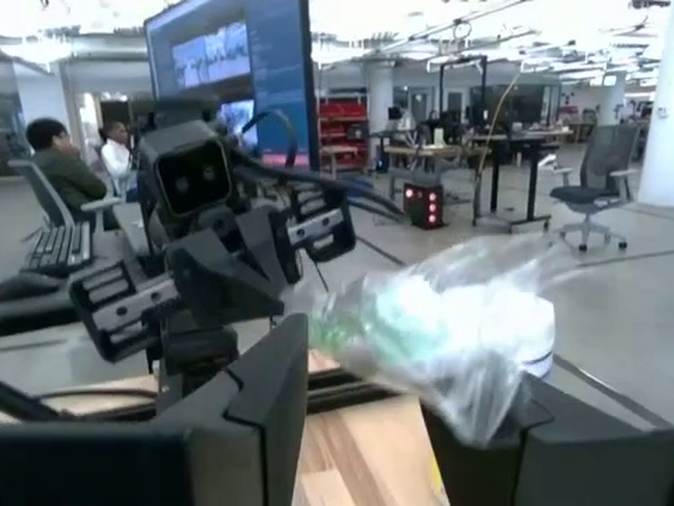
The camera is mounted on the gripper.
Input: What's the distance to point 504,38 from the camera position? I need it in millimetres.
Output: It's about 5771 mm away.
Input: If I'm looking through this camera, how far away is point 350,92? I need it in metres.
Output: Close to 5.986 m.
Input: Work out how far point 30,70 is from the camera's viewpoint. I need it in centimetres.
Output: It's roughly 511.0 cm from the lens.
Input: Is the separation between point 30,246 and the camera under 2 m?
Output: Yes.
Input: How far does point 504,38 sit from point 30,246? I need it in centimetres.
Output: Close to 607.4 cm.
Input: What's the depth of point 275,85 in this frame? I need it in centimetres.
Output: The camera is 89.7 cm from point 275,85.
